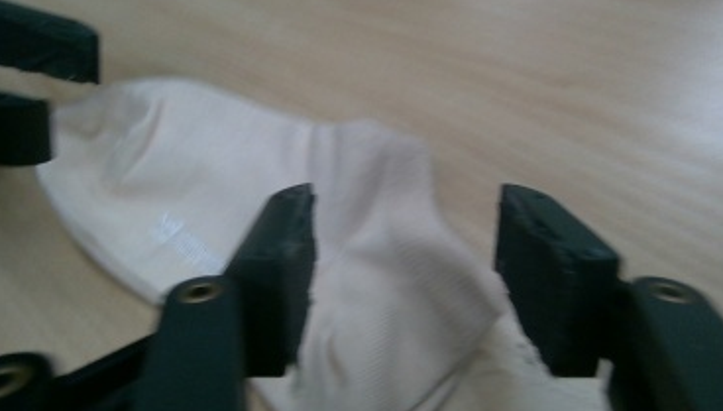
Prompt: How far does the camera sit from the surface at 667,282? Give it in centimeters. Number only.
Response: 7

Prompt: Say the depth of the surface at 307,376. Give it in centimeters. Number only.
Response: 11

Prompt: Compute the depth of the surface at 556,240 in camera coordinates. Give it in centimeters. Number only.
Response: 7

